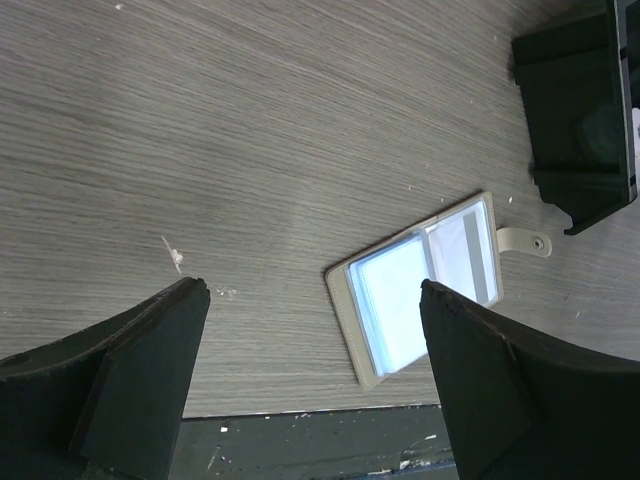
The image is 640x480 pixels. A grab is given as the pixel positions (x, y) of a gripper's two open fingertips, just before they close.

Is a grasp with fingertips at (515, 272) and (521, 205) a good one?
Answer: Yes

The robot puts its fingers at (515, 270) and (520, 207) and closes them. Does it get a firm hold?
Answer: Yes

